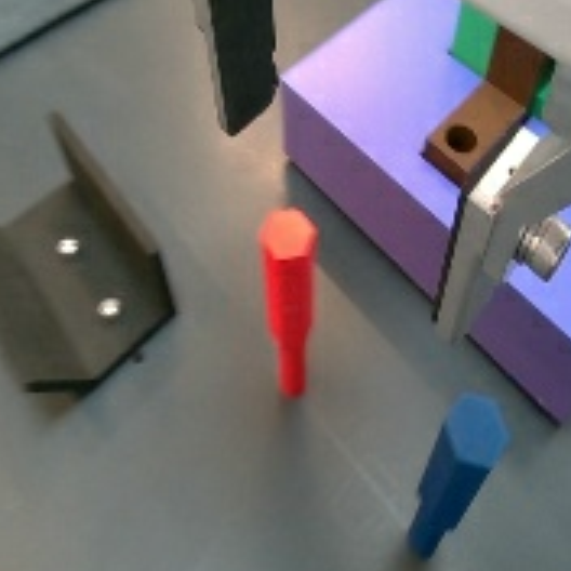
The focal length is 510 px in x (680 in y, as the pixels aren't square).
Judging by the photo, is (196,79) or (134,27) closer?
(196,79)

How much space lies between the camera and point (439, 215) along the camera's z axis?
0.280m

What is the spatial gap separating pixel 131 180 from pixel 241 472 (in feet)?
0.621

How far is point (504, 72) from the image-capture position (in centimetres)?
30.4

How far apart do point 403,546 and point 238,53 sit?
0.194 m

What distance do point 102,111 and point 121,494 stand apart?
24.0 cm

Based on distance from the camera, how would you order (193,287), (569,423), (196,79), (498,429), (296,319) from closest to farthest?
(498,429) → (296,319) → (569,423) → (193,287) → (196,79)

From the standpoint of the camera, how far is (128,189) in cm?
37.2

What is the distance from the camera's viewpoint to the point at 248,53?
164 millimetres

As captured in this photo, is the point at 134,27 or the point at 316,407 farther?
the point at 134,27

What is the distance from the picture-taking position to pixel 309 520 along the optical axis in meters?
0.260

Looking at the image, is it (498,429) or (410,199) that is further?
(410,199)

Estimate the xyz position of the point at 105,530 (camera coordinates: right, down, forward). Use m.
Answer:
(-0.092, 0.094, 0.262)

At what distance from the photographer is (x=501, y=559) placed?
24.7cm

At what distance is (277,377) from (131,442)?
8.6cm

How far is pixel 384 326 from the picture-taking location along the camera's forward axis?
1.023ft

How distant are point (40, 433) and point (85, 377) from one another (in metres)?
0.033

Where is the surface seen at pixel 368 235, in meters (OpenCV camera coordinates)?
(0.056, -0.025, 0.340)

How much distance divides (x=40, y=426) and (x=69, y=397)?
1.9 cm

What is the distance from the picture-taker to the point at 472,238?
11.1 centimetres

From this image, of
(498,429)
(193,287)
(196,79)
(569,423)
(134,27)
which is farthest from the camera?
(134,27)

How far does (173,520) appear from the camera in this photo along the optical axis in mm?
263

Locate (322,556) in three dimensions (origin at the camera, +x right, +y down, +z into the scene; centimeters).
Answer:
(1.9, 10.3, 25.2)
